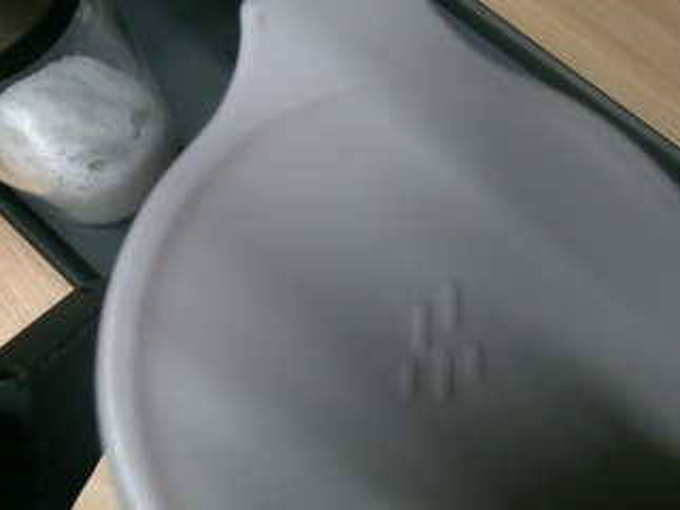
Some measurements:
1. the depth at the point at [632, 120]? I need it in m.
0.253 m or so.
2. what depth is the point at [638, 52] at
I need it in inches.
I'd estimate 10.3 in.
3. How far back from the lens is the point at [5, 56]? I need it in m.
Roughly 0.104 m.
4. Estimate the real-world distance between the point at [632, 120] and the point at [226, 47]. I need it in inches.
Estimated: 8.6 in.
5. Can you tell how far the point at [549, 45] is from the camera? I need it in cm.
Estimated at 25.9 cm.
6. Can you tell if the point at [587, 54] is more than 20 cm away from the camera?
Yep
